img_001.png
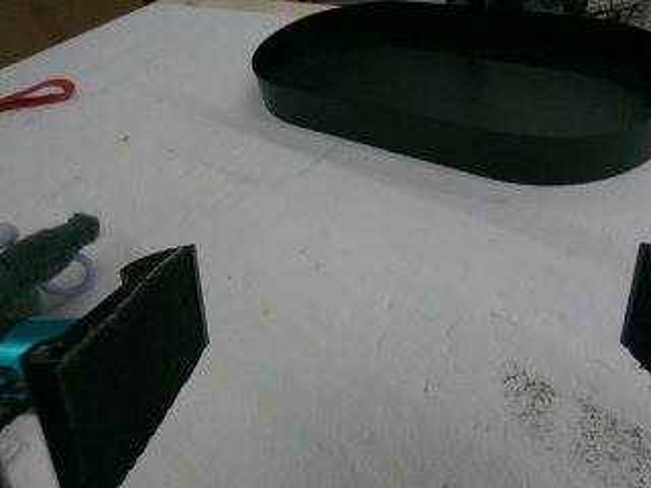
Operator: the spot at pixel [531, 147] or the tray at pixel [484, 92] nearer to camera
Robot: spot at pixel [531, 147]
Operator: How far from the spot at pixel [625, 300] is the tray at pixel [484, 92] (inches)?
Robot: 7.2
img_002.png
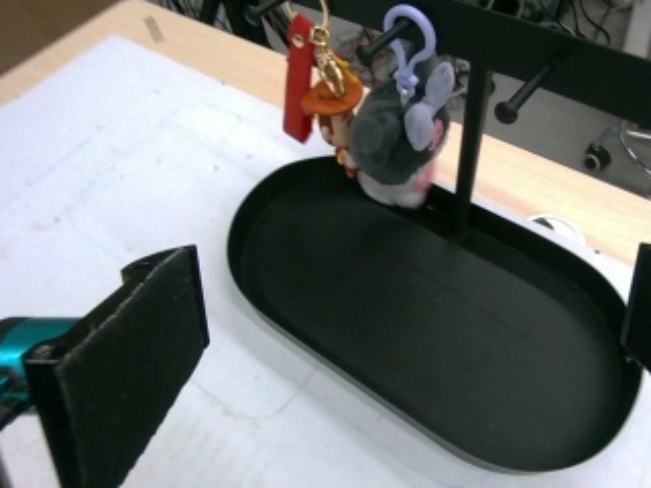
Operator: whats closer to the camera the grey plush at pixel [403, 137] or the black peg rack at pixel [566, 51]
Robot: black peg rack
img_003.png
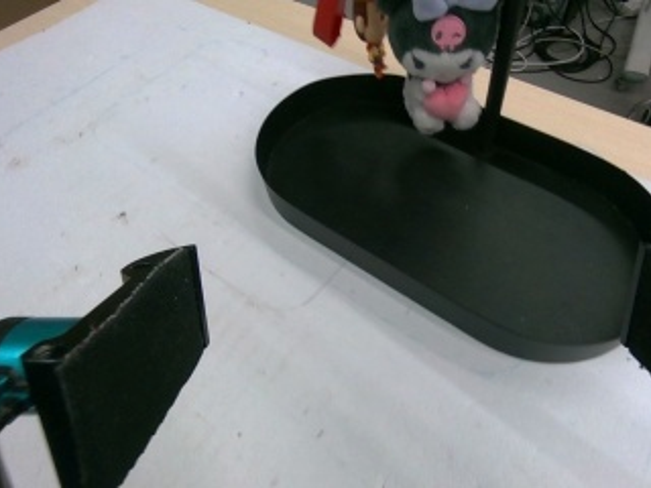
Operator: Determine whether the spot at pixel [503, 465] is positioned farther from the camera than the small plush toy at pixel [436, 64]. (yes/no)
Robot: No
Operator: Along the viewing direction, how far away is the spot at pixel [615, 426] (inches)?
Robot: 8.7
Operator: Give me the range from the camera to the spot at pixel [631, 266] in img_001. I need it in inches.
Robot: 7.0
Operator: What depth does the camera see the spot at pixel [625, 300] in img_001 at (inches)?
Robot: 6.6
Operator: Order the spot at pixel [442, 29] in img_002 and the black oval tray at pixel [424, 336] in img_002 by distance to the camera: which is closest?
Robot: spot at pixel [442, 29] in img_002
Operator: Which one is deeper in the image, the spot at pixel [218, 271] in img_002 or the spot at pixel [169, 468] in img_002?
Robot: spot at pixel [218, 271] in img_002
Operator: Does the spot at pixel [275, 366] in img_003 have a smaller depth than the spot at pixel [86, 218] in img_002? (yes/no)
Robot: Yes
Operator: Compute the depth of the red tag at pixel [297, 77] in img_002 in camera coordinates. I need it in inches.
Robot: 10.7
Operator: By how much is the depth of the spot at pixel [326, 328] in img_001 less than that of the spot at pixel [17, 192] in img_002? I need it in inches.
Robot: 9.8
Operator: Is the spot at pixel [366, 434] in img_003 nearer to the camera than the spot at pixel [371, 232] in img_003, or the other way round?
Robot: spot at pixel [366, 434] in img_003
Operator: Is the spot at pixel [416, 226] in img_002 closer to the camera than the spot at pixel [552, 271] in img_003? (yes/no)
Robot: No
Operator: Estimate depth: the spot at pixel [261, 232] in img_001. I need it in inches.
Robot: 9.5
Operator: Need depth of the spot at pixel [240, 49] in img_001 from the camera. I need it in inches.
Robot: 17.4
